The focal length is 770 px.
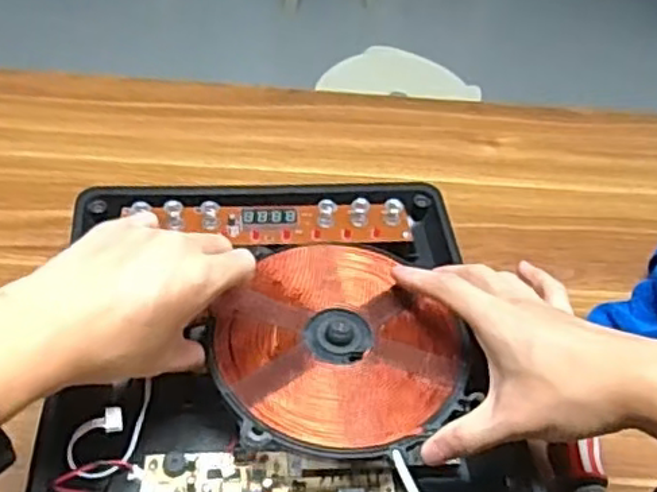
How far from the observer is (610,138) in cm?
77.5

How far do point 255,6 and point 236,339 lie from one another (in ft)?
7.667

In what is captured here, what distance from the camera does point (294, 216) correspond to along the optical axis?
1.843ft

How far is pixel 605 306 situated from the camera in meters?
0.590

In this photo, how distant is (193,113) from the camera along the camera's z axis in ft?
2.381

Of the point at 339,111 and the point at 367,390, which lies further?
the point at 339,111

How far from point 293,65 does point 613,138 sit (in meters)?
2.042

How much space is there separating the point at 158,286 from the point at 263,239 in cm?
17.3

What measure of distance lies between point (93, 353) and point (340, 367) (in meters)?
0.154

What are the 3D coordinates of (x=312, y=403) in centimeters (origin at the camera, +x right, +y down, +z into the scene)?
(-0.9, 9.0, 43.9)

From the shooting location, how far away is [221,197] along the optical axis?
55.8 centimetres

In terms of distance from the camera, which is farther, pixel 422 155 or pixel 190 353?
pixel 422 155

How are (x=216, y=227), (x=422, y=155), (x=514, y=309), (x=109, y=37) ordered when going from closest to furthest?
(x=514, y=309), (x=216, y=227), (x=422, y=155), (x=109, y=37)

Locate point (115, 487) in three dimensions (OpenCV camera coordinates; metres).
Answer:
(-0.124, 0.140, 0.445)

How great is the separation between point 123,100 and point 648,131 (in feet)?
1.732

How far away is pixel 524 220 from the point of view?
0.673 m

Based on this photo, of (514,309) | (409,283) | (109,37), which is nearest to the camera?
(514,309)

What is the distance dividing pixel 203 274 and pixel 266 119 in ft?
1.199

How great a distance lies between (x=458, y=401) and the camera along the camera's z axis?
448mm

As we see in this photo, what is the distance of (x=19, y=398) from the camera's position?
13.28 inches

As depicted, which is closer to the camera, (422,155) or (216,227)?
(216,227)

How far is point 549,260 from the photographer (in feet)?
2.083

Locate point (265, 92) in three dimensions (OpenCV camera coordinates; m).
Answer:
(-0.065, -0.158, 0.788)
